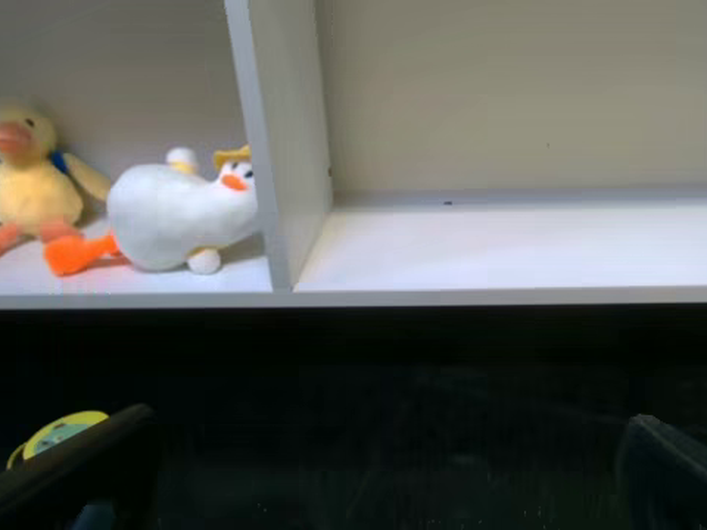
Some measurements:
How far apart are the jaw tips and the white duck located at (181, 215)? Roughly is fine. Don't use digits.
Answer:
two hundred seventy millimetres
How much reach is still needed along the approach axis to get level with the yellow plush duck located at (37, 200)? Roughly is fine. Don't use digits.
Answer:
three hundred two millimetres
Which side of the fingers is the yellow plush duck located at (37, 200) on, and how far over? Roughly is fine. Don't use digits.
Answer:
left: three hundred two millimetres
